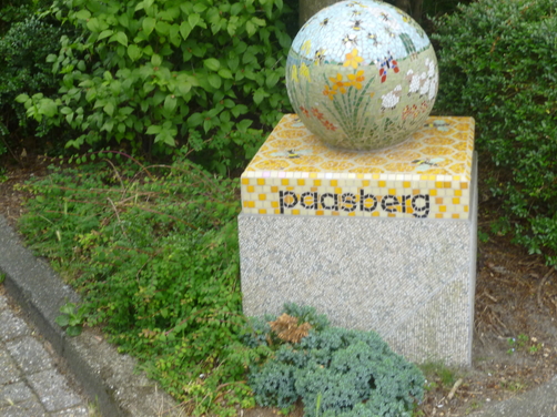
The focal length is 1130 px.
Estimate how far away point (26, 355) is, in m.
3.19
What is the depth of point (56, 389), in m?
3.01
